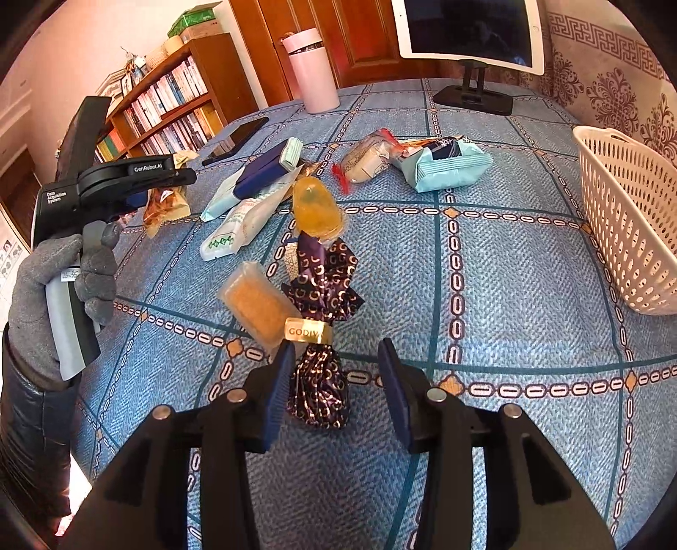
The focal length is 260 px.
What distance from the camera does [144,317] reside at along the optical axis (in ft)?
0.637

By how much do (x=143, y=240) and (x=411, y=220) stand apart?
339 mm

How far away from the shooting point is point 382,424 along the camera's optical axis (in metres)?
0.109

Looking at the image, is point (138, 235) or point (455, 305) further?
point (138, 235)

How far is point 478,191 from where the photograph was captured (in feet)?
0.609

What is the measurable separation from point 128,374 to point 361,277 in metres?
0.212

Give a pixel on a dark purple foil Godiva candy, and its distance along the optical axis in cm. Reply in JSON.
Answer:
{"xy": [317, 377], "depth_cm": 10.8}

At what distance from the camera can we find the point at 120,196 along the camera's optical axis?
0.144 meters

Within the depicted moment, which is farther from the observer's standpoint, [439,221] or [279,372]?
[439,221]

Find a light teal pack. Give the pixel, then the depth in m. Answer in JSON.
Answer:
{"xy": [449, 165], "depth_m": 0.172}

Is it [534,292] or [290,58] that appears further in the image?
[290,58]

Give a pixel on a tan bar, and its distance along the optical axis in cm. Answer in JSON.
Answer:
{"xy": [258, 305], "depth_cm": 15.0}

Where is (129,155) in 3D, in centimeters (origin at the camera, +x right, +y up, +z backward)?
(-120.9, 72.2, -102.1)

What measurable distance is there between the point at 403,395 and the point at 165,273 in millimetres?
248

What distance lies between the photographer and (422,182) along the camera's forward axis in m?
0.174

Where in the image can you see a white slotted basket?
(626, 220)

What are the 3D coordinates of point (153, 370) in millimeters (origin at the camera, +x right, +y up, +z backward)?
(-143, -71, -156)

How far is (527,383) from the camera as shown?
0.320 ft

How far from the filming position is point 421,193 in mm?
200

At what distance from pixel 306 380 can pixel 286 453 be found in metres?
0.045

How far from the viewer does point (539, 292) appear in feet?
0.399

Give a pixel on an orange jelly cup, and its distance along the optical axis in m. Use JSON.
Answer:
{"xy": [315, 207], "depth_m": 0.179}
